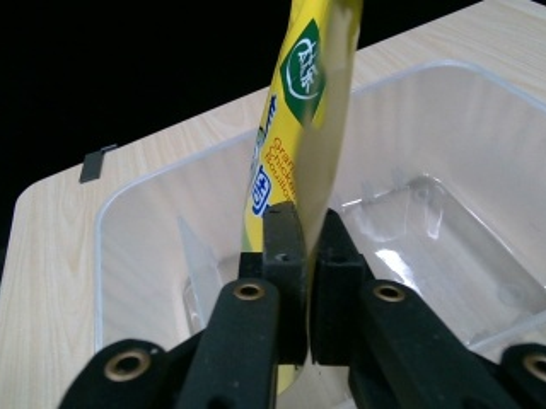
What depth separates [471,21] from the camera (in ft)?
1.373

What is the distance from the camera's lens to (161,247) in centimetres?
24.5

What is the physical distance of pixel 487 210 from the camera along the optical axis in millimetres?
251

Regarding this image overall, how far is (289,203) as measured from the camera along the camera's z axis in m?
0.096

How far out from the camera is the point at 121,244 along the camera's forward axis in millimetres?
212

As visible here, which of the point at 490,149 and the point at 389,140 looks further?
the point at 389,140

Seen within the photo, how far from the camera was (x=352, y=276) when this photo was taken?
2.92 inches

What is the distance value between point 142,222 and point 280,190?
0.153 meters

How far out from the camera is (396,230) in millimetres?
265

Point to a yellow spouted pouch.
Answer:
(301, 120)

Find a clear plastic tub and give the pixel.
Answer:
[453, 247]

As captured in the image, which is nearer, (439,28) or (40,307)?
(40,307)

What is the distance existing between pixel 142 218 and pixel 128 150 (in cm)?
20.0

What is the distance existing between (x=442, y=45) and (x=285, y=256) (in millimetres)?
411

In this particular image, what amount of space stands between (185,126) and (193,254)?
0.203 metres

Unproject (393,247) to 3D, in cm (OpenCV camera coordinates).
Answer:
(8.2, 3.0, 25.7)

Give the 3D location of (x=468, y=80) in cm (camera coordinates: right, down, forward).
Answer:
(11.5, -7.3, 22.1)

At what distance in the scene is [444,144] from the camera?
0.261 meters

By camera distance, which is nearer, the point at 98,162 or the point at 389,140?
the point at 389,140
